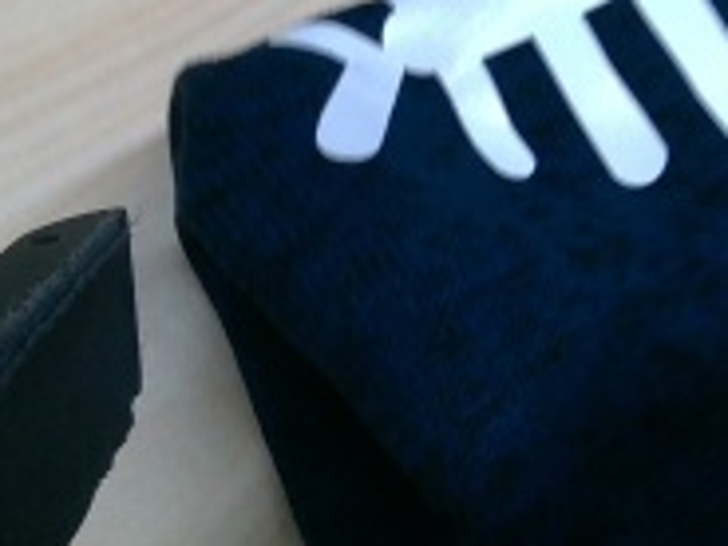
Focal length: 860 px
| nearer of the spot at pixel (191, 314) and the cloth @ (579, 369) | the cloth @ (579, 369) |
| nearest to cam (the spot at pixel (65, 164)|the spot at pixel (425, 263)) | the spot at pixel (425, 263) |
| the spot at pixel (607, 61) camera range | 0.143 m |
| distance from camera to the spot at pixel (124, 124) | 0.175 m |
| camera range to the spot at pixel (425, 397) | 0.111 m |
